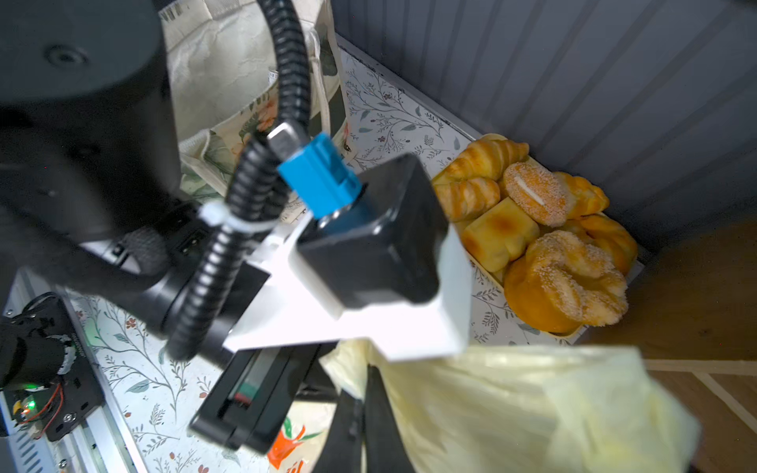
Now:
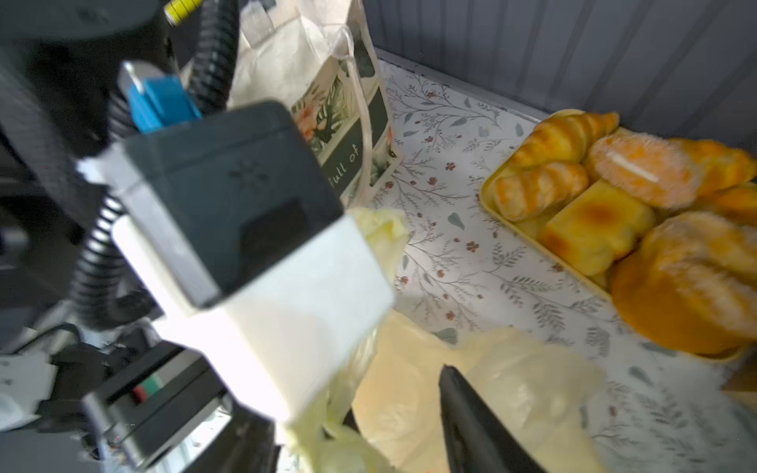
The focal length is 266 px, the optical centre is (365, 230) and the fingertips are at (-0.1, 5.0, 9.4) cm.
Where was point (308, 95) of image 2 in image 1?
[274, 88]
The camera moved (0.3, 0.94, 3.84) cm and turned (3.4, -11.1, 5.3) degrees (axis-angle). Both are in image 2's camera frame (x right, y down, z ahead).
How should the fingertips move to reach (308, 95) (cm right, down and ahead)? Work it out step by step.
Match in image 1: (274, 88)
Lens distortion: small
Without the rotation = (274, 88) rotated by (-3.4, 11.1, -5.3) degrees = (319, 120)
Shift in y = 120 - 95 = 25 px
Pixels from centre = 120 - 230 = -110 px
Depth = (focal length × move down - pixels from centre × move ahead) / shift = (266 × 0.94 - (-110) × 3.84) / 25 = (250.04 - (-422.4)) / 25 = 672.44 / 25 = 26.9 cm
Right of the camera ≈ -5.7 cm
Down from the camera ≈ -12.8 cm
From the fingertips = (right, down, depth) - fingertips = (-5.7, -12.8, 26.9) - (-0.1, 5.0, 9.4) = (-5.6, -17.8, 17.5) cm
Would the fingertips close on that exact spot? no
